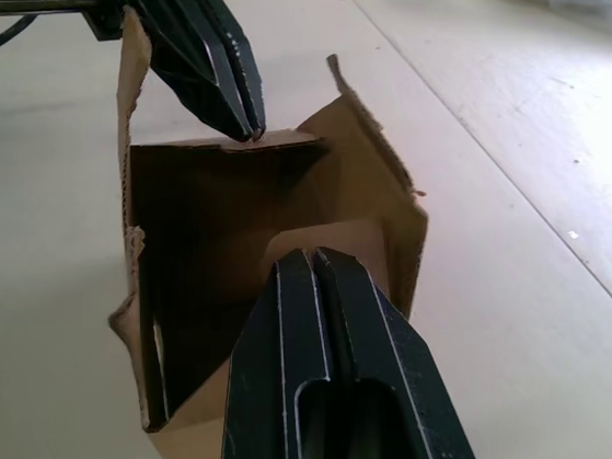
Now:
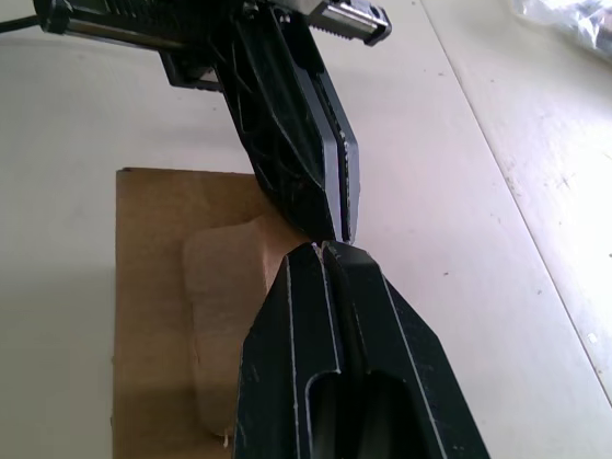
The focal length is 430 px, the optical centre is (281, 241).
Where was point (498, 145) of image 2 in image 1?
[446, 93]
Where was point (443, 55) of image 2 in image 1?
[377, 32]
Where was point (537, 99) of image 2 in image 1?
[474, 47]
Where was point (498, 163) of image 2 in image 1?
[449, 108]
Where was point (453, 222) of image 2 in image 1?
[416, 166]
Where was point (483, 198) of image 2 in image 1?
[440, 140]
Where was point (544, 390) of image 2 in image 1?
[534, 287]
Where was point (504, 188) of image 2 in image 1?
[458, 128]
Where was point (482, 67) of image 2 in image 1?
[416, 33]
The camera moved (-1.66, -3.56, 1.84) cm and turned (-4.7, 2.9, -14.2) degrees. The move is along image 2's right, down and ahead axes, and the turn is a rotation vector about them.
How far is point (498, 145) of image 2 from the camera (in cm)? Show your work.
In image 1: (446, 93)
Lens distortion: small
With the camera's turn undone = (446, 93) rotated by (4.7, -2.9, 14.2) degrees = (461, 100)
Parallax in y = 100 − 145 = -45 px
Pixels from centre = 100 − 241 = -141 px
Depth = (focal length × move down − pixels from centre × move ahead) ÷ parallax = (430 × (-3.56) − (-141) × 1.84) ÷ (-45) = (-1530.8 − (-259.44)) ÷ (-45) = -1271.36 ÷ (-45) = 28.3 cm
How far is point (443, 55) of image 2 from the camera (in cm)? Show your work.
In image 1: (377, 32)
Lens distortion: small
With the camera's turn undone = (377, 32) rotated by (4.7, -2.9, 14.2) degrees = (412, 19)
Parallax in y = 19 − 55 = -36 px
Pixels from centre = 19 − 241 = -222 px
Depth = (focal length × move down − pixels from centre × move ahead) ÷ parallax = (430 × (-3.56) − (-222) × 1.84) ÷ (-36) = (-1530.8 − (-408.48)) ÷ (-36) = -1122.32 ÷ (-36) = 31.2 cm
